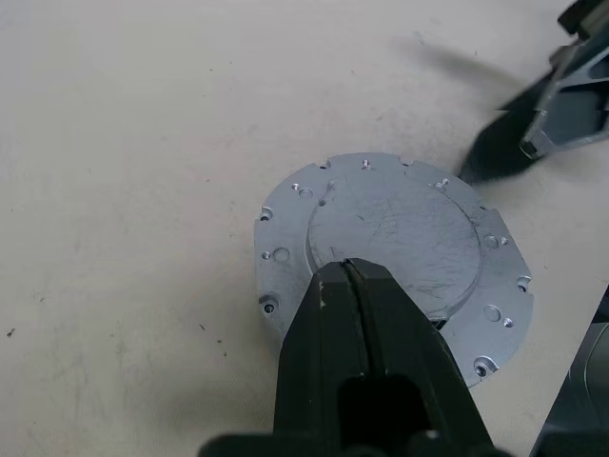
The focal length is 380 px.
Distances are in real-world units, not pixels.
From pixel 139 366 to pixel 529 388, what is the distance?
0.138 metres

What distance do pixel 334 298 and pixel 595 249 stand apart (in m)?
0.166

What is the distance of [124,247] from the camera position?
0.503 feet

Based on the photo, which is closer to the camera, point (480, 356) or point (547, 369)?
point (480, 356)

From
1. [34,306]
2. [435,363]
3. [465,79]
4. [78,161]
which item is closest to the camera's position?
[435,363]

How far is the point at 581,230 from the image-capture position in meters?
0.182

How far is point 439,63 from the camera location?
262 millimetres

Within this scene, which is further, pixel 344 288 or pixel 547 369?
pixel 547 369

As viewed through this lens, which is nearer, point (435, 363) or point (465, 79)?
point (435, 363)

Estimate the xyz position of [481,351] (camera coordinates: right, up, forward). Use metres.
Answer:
(0.049, -0.034, 0.104)

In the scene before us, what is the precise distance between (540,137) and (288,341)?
5.34 inches

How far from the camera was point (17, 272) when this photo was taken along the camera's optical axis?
5.52 inches

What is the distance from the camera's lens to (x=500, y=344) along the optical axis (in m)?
0.106

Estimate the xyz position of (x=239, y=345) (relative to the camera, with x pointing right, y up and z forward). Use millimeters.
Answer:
(-23, -41, 134)

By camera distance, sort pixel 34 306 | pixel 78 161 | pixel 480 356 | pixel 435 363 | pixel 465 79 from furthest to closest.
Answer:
pixel 465 79 → pixel 78 161 → pixel 34 306 → pixel 480 356 → pixel 435 363

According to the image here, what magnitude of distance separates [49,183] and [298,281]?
12.9 cm

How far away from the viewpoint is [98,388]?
0.400ft

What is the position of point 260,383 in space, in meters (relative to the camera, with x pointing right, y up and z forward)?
(-0.015, -0.052, 0.127)

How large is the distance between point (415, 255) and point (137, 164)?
0.135 meters

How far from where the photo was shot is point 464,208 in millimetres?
133

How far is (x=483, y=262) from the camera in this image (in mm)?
120

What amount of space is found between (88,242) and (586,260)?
218 mm

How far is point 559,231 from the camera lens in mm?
180
